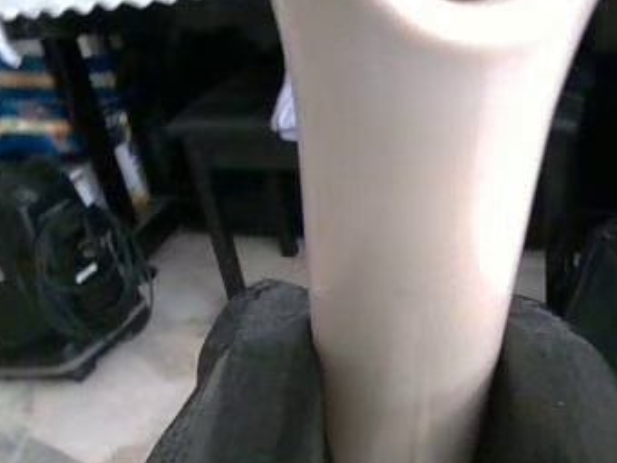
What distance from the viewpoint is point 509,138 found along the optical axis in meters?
0.06

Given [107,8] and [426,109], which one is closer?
[426,109]

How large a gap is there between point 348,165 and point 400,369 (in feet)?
0.07

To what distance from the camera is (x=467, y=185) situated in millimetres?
62

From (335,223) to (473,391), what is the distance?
25mm

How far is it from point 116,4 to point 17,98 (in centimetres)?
30.0

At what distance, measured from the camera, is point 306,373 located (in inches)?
2.99

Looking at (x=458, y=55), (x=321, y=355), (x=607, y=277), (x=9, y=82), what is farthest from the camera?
(x=9, y=82)

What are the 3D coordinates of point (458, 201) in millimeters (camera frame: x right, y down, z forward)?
(13, -3, 63)

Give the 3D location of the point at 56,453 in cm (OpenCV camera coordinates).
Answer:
(-39.6, 35.0, 114.8)

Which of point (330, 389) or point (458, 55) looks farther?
point (330, 389)

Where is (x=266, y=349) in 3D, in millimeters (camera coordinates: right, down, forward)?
(-4, 13, 79)

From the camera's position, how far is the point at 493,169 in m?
0.06

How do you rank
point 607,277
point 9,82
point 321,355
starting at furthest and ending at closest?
point 9,82, point 607,277, point 321,355

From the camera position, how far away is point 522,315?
8.5 cm

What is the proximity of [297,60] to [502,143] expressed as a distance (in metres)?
0.02

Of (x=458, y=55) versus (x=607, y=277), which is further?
(x=607, y=277)

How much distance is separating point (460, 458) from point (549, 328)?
1.8 centimetres

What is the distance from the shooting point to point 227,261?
1.30 meters

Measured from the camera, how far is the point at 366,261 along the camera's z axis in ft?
0.22

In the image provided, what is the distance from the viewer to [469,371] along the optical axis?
0.07 meters

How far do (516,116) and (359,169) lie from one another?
0.046 ft

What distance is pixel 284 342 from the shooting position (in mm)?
80
